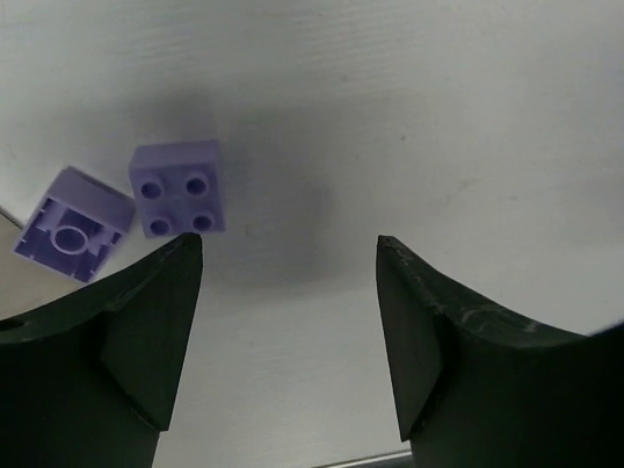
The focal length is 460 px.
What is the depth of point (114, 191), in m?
0.187
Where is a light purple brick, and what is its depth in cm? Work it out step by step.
Position in the image: (174, 177)
Opposite edges: (134, 192), (218, 185)
Span in pixels = sqrt((218 - 134)^2 + (192 - 185)^2) = 84 px
Real span ≈ 3.0 cm
Distance = focal length * real span / span in pixels = 460 * 3.0 / 84 = 16.4 cm
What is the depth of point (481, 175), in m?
0.206
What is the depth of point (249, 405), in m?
0.268
